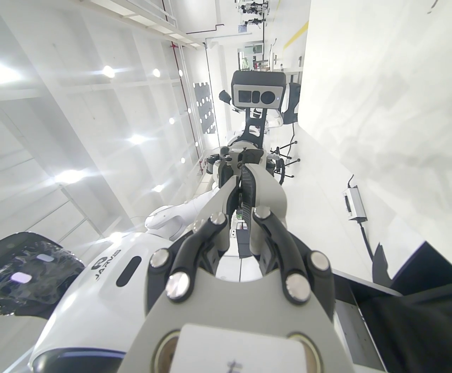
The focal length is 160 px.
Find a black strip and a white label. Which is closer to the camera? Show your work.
Black strip: pixel (124, 277), depth ≈ 36.2 cm
White label: pixel (204, 349), depth ≈ 5.3 cm
Depths: 5.3 < 36.2
Closer to the camera: white label
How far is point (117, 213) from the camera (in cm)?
440.7
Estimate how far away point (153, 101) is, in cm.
514.9
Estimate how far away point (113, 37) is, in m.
4.03
